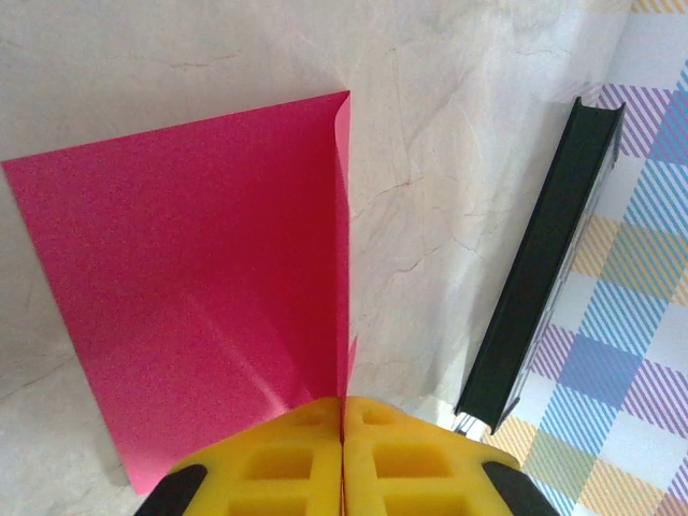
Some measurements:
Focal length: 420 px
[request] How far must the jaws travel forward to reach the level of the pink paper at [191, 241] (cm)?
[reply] About 2.6 centimetres.
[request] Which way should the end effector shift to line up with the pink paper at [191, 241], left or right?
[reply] Left, no doubt.
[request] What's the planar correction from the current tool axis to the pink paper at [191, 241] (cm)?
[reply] It's 3.6 centimetres to the left and 3.1 centimetres up.
